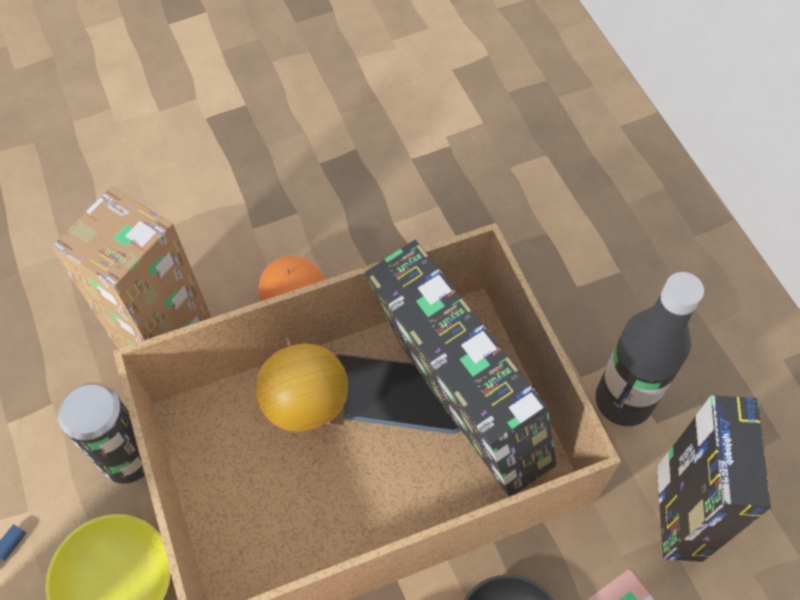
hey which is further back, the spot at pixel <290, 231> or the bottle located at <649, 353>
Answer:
The spot at pixel <290, 231>.
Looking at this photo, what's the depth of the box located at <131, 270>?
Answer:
Roughly 78.0 cm.
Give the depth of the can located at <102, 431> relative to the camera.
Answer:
That's 78.2 cm.
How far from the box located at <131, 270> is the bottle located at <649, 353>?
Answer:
I get 45.0 cm.
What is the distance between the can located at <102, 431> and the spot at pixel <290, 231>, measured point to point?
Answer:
About 34.1 cm, straight-line.
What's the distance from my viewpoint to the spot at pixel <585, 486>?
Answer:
Depth: 80.9 cm.
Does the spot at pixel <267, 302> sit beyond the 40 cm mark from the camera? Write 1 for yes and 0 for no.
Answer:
1
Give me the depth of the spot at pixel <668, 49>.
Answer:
I'd say 212.0 cm.
